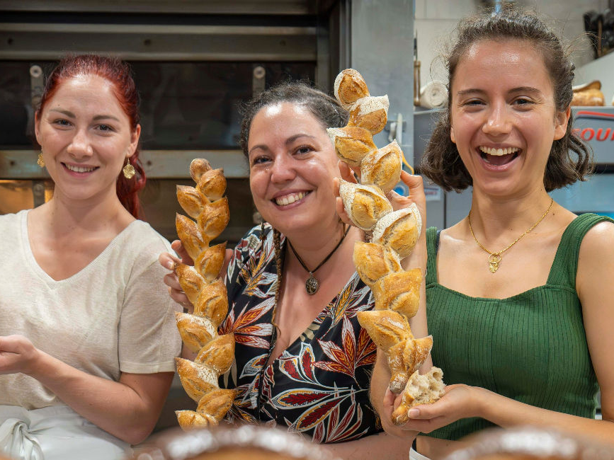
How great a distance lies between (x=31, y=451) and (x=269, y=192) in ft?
2.70

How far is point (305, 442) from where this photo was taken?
44 centimetres

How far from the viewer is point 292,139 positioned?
1.60m

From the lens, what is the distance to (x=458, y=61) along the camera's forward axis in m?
1.35

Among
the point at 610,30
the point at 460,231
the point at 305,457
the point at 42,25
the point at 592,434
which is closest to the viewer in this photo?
the point at 305,457

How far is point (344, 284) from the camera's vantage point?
163 centimetres

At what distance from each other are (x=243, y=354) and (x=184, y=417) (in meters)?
0.26

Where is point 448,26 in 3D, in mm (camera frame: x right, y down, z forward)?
(780, -1126, 3722)

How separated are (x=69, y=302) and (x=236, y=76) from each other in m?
1.34

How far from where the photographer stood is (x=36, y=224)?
1805mm

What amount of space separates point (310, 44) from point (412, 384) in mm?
1873

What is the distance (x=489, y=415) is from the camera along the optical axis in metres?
1.12

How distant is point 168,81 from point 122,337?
1.32m

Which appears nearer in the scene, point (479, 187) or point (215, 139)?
point (479, 187)

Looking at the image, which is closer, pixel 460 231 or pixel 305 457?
pixel 305 457

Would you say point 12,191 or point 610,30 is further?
point 610,30

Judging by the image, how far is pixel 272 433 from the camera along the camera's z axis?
0.43 meters

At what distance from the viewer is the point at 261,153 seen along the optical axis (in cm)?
163

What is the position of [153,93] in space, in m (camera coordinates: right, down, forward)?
(-0.62, -0.55, 2.63)

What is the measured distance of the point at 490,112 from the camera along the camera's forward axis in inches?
49.5

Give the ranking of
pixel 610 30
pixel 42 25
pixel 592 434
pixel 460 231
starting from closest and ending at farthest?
pixel 592 434, pixel 460 231, pixel 42 25, pixel 610 30

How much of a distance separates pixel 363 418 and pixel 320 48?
1640 mm

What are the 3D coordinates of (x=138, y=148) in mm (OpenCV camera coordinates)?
(-475, -229, 1844)
